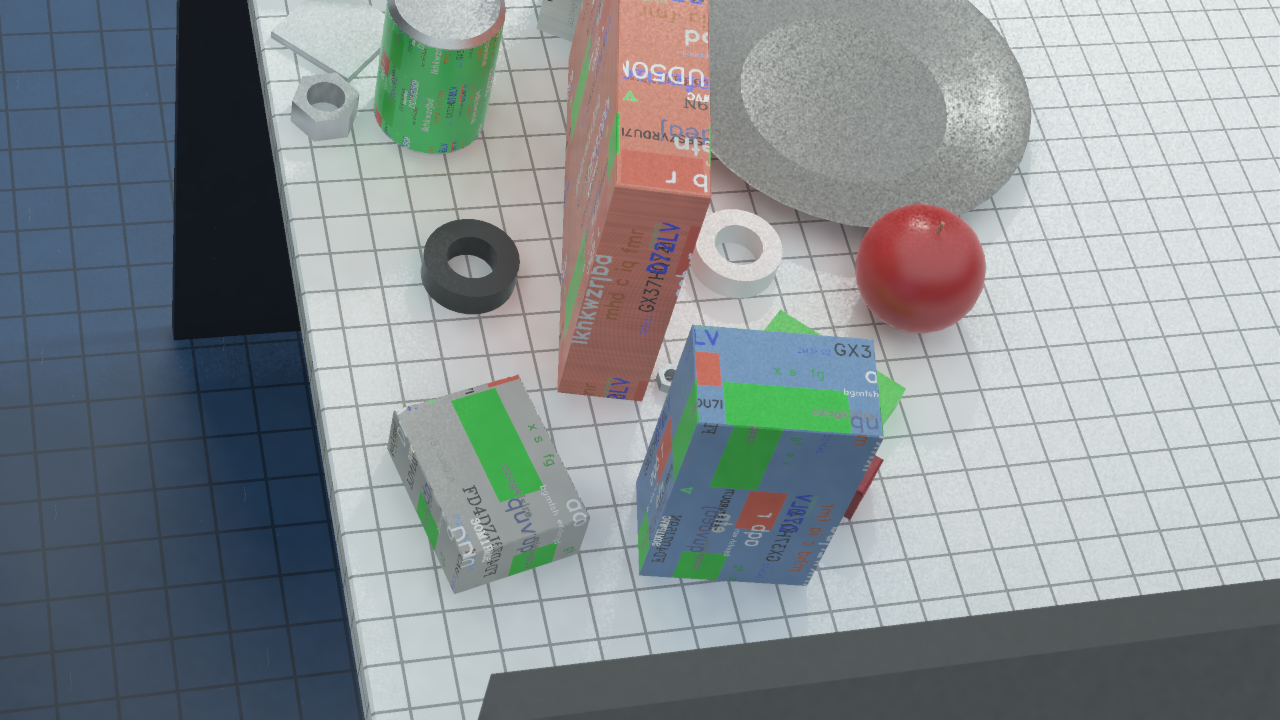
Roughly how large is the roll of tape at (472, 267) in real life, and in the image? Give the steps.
Actual size ≈ 5.9 cm
Opposite edges: (423, 257), (516, 276)
Apparent size = √((516 − 423)² + (276 − 257)²) = 95 px
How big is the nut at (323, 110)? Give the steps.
Actual size ≈ 4.5 cm
Opposite edges: (320, 140), (328, 73)
Apparent size = √((328 − 320)² + (140 − 73)²) = 67 px
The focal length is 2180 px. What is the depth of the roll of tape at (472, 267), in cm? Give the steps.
Depth = focal length × actual size / apparent size = 2180 × 5.9 / 95 = 135.4 cm
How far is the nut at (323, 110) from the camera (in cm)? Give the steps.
Depth = focal length × actual size / apparent size = 2180 × 4.5 / 67 = 146.4 cm
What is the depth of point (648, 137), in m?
1.195
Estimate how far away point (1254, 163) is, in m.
1.558
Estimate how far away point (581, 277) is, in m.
1.278
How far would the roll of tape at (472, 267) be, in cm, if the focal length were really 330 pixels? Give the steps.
Depth = focal length × actual size / apparent size = 330 × 5.9 / 95 = 20.5 cm
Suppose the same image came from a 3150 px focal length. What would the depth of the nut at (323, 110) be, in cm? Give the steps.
Depth = focal length × actual size / apparent size = 3150 × 4.5 / 67 = 211.6 cm
